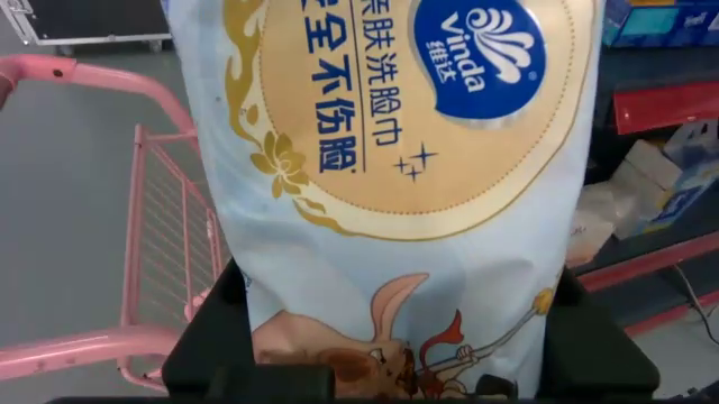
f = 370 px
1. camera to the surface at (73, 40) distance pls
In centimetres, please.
Approximately 194.3cm.
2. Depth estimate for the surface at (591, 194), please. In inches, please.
Approximately 25.9in.
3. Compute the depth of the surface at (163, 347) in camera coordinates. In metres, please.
Approximately 0.302m.
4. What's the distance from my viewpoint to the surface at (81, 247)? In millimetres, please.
Approximately 1314mm.
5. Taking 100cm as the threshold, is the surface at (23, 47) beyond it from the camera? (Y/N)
Y.
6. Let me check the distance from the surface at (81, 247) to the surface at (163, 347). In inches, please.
Approximately 51.1in.
